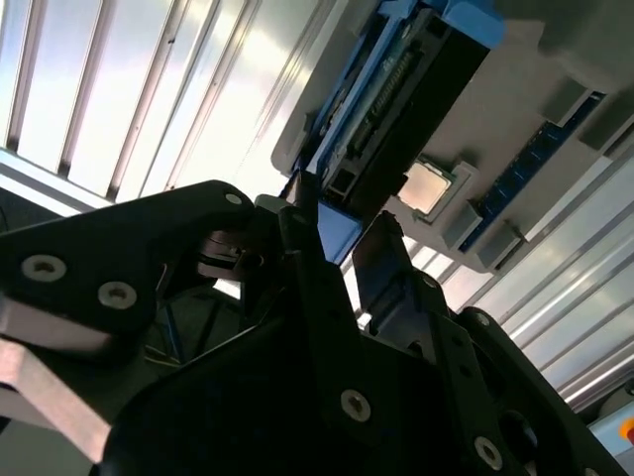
(1) Depth estimate for the spot at pixel 69,22, please. Give it in mm. Roughly is fine. Spell it out.
Solution: two hundred fifty-six millimetres
(2) Is the spot at pixel 216,149 more than 700 millimetres from where the picture was taken? Answer yes or no.
Solution: no
(3) Judging by depth only, is the spot at pixel 414,111 nearer to the viewer than the spot at pixel 324,161? Answer yes or no.
Solution: yes
(4) depth of the spot at pixel 514,113 relative to the spot at pixel 105,275, how much more
Give it in mm. Roughly is fine. Spell it out.
Solution: one hundred ninety-four millimetres
(5) Quick one: depth of the spot at pixel 401,256, in mm? Roughly is fine. Spell it out.
Solution: one hundred thirty-three millimetres
(6) What is the distance between the spot at pixel 401,256 and the spot at pixel 324,161, measured point to point, in mm? Roughly is fine. Spell it out.
Solution: fifty-two millimetres
